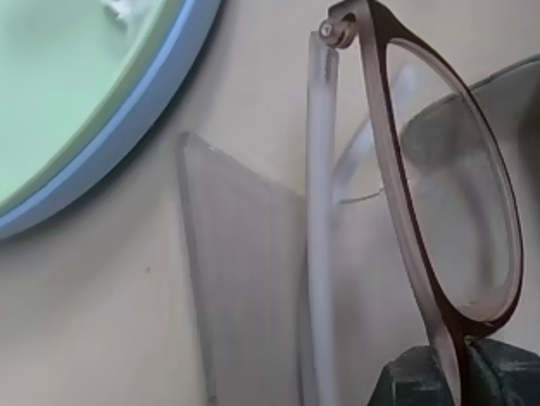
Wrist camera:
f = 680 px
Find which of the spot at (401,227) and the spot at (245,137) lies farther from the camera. the spot at (245,137)
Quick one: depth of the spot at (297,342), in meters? 0.165 metres
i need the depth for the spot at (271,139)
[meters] 0.186 metres
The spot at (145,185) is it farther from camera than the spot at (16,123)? no
